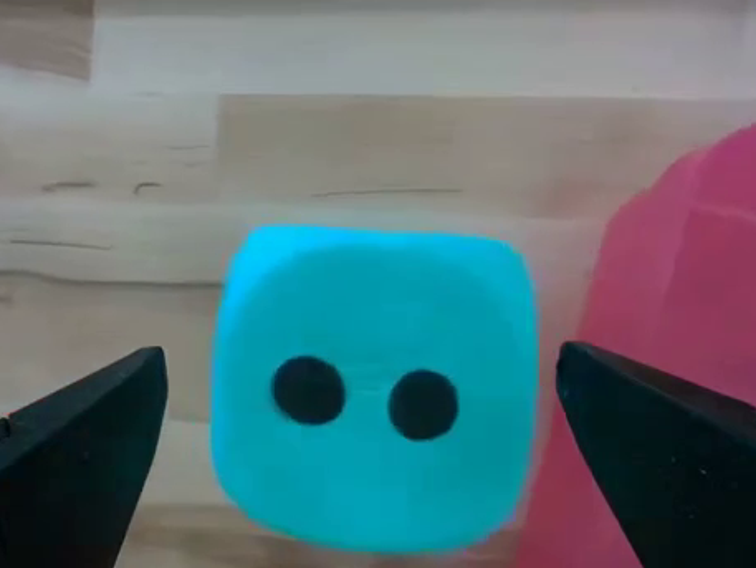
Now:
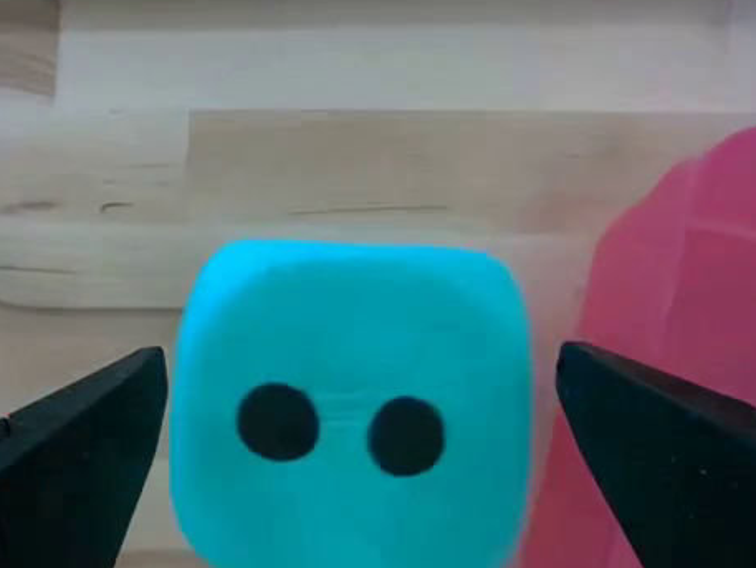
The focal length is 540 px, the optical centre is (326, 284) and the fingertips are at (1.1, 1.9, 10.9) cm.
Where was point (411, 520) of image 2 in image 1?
[426, 480]
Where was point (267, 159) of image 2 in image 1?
[292, 142]
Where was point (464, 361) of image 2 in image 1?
[475, 339]
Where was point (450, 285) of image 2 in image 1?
[463, 270]
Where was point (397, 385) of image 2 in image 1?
[415, 359]
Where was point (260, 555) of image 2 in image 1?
[293, 508]
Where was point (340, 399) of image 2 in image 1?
[363, 371]
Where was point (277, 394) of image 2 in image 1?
[307, 366]
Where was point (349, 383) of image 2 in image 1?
[372, 356]
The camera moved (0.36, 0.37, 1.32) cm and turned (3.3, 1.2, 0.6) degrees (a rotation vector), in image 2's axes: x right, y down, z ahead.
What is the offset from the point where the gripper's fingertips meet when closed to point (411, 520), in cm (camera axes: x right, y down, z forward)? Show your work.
Same point in image 1: (426, 480)
Lens distortion: small
Corrected for the turn = (426, 480) rotated by (-3.3, -1.2, -0.6) degrees = (419, 514)
Shift in x = 419 - 411 = 8 px, too small to triangulate
Estimated depth ≈ 11.4 cm
Right of the camera = (x - centre x) * depth / focal length = (411 - 326) * 11.4 / 540 = 1.8 cm
Down from the camera = (y - centre y) * depth / focal length = (520 - 284) * 11.4 / 540 = 5.0 cm
Offset = (right, down, depth) - fingertips = (1.8, 5.0, 11.4) - (1.1, 1.9, 10.9) = (0.7, 3.1, 0.5) cm
Between the fingers? no
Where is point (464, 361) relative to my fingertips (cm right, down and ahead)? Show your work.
Same point in image 1: (475, 339)
Lens distortion: small
Corrected for the turn = (475, 339) rotated by (-3.3, -1.2, -0.6) degrees = (465, 369)
Shift in y = 369 - 361 = 8 px, too small to triangulate
Estimated depth ≈ 11.5 cm
Right of the camera = (x - centre x) * depth / focal length = (464 - 326) * 11.5 / 540 = 2.9 cm
Down from the camera = (y - centre y) * depth / focal length = (361 - 284) * 11.5 / 540 = 1.6 cm
Offset = (right, down, depth) - fingertips = (2.9, 1.6, 11.5) - (1.1, 1.9, 10.9) = (1.8, -0.3, 0.6) cm
Between the fingers? maybe
